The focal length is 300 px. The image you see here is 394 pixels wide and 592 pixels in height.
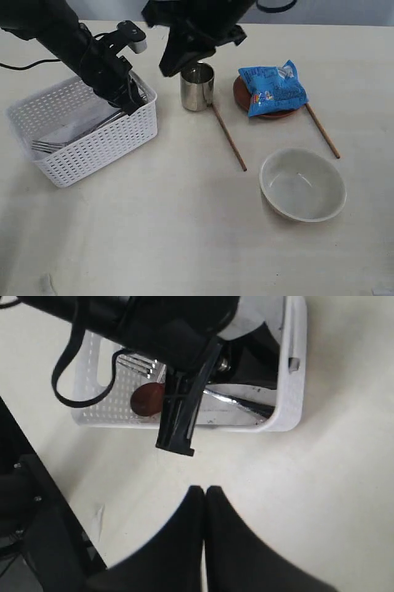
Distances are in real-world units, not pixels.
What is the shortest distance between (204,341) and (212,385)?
147 millimetres

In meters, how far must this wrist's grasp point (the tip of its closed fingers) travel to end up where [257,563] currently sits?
0.055

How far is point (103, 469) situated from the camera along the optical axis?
1.391 feet

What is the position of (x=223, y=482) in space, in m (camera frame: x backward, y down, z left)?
(-0.327, 0.055, -0.029)

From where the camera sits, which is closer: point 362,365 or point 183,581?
point 183,581

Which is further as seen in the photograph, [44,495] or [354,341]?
[44,495]

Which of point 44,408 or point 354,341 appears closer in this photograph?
point 354,341

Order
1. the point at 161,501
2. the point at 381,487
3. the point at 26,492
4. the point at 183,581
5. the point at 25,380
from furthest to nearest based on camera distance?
the point at 25,380 > the point at 26,492 > the point at 161,501 > the point at 381,487 > the point at 183,581

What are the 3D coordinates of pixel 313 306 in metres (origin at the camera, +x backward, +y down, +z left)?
(-0.289, -0.118, -0.110)

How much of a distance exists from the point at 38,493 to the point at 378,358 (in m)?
0.483

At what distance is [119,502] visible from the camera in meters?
0.404

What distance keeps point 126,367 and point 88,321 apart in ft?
0.694

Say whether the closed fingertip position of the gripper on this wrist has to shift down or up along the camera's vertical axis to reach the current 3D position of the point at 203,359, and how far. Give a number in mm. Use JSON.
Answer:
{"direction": "up", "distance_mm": 81}

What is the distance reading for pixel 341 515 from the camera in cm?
26.6

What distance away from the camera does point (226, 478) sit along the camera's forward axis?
0.325 meters

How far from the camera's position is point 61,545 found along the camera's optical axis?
47.1 centimetres

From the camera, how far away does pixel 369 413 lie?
0.852 ft

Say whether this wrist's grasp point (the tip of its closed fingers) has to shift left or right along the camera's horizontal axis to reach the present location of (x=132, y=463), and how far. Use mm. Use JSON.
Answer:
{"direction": "left", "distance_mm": 86}

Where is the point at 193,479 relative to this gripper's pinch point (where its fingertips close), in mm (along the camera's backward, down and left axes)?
(-227, 21, 6)

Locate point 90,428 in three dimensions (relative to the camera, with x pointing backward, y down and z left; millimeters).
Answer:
(-441, -5, 153)

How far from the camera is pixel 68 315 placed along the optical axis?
17.2 centimetres

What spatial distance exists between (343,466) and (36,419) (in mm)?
469

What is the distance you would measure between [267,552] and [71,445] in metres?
0.442

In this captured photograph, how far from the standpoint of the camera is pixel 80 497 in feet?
1.461

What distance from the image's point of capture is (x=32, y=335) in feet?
1.743

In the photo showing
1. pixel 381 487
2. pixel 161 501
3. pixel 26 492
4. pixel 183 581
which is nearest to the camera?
pixel 183 581

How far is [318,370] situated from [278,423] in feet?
0.296
